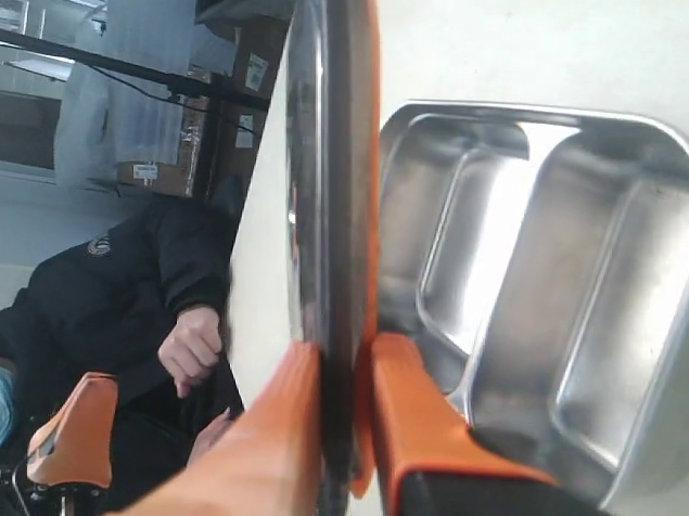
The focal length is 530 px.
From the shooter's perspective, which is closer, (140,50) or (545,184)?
(545,184)

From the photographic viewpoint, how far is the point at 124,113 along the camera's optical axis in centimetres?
174.8

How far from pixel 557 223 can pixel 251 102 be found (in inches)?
56.98

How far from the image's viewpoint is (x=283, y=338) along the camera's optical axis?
1.955 feet

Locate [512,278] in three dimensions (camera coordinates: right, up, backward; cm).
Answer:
(7.7, -0.9, -24.7)

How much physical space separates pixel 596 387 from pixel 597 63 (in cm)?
15.9

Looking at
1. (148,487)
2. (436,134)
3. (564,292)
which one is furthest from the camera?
(148,487)

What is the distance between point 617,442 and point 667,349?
82 millimetres

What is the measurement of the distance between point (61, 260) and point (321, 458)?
989 mm

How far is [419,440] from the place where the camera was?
0.254 ft

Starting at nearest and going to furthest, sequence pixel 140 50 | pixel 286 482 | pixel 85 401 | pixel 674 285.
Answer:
1. pixel 286 482
2. pixel 674 285
3. pixel 85 401
4. pixel 140 50

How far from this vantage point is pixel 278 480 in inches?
2.69

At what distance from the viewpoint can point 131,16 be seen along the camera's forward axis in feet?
5.638

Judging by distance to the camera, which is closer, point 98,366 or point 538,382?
point 538,382

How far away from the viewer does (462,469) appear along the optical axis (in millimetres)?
70

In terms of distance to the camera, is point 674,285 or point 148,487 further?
point 148,487

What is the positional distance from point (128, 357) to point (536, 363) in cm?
75.0

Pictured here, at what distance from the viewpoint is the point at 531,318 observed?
0.843 ft

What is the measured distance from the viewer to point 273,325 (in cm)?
63.0

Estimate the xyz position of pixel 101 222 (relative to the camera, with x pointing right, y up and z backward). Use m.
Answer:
(-0.858, 0.125, -1.895)

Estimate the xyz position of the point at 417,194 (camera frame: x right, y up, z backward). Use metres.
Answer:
(0.047, 0.041, -0.346)

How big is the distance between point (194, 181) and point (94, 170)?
0.336 m

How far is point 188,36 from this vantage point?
1.795m
